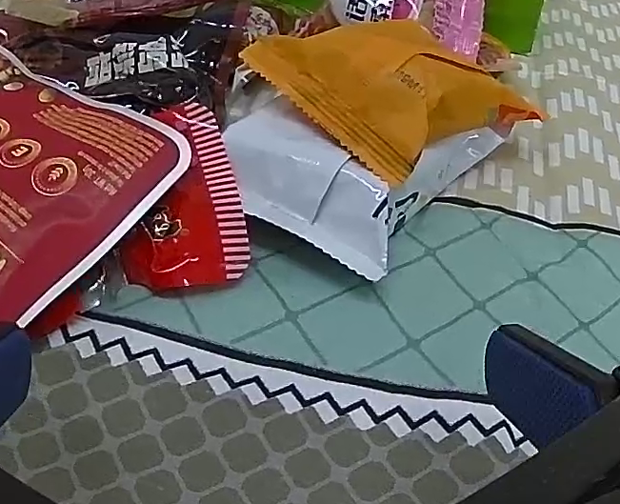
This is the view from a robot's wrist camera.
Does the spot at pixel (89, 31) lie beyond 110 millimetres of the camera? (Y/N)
Y
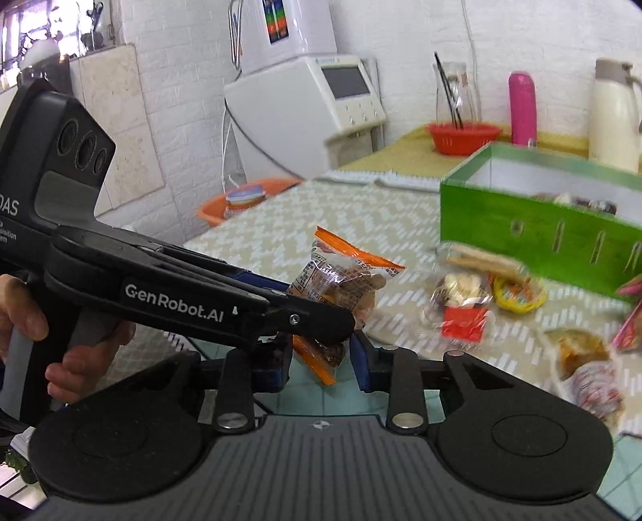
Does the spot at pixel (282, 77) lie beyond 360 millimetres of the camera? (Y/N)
Y
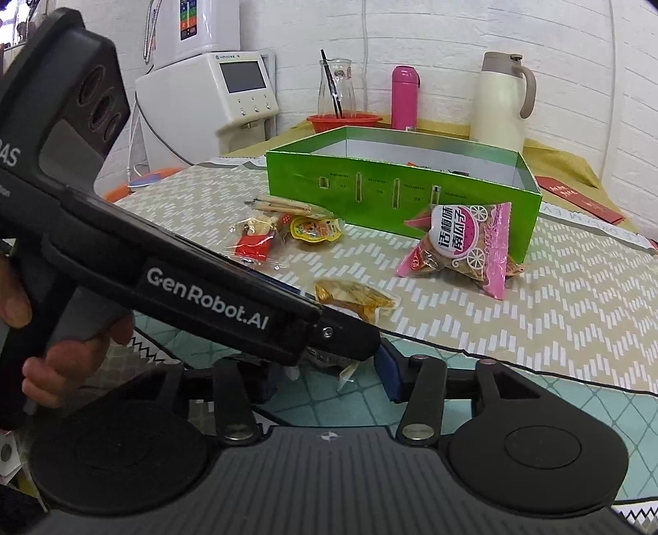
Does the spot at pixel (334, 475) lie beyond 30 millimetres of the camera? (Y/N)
Y
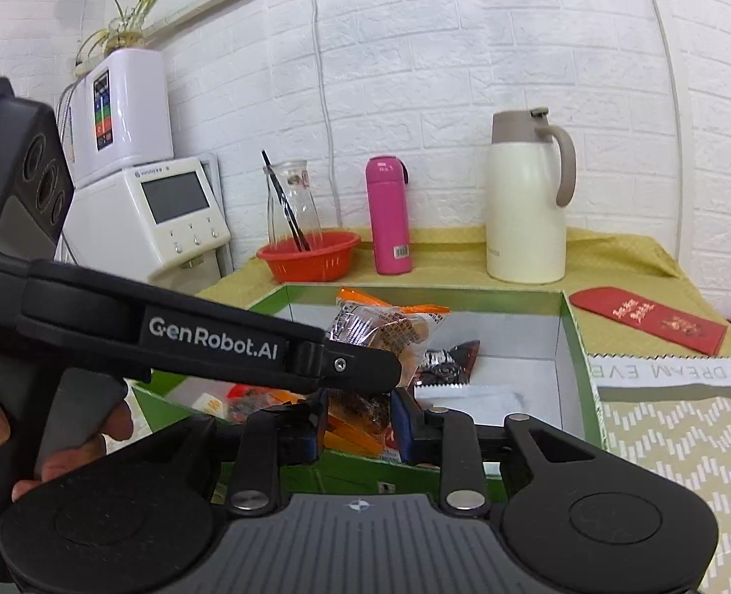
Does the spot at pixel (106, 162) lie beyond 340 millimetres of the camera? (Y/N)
Y
